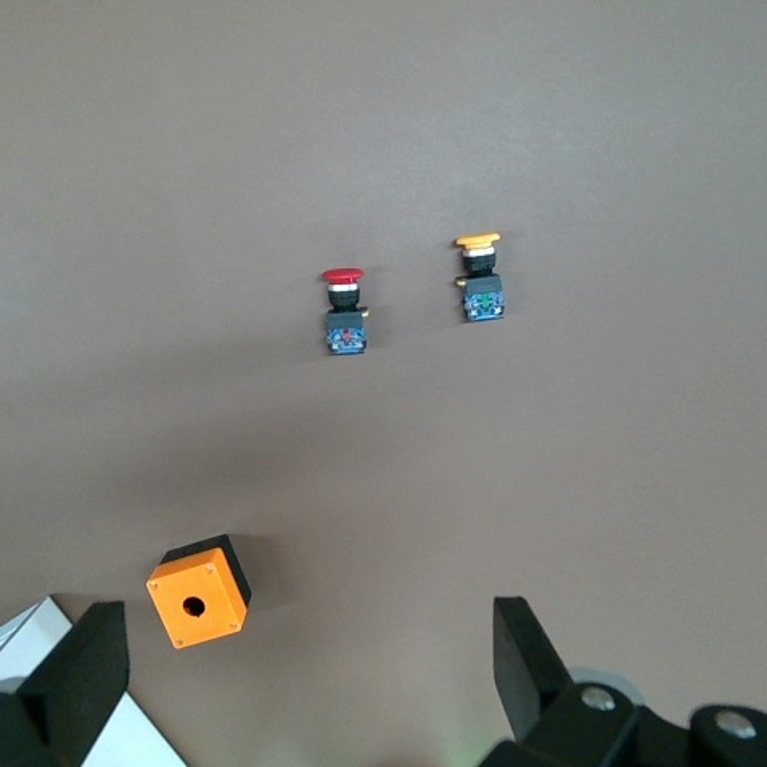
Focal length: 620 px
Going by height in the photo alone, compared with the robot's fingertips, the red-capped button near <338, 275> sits higher.
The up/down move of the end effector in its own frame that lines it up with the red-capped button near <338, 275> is 11 centimeters up.
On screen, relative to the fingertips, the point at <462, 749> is lower.
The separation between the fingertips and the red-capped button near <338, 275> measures 43 centimeters.
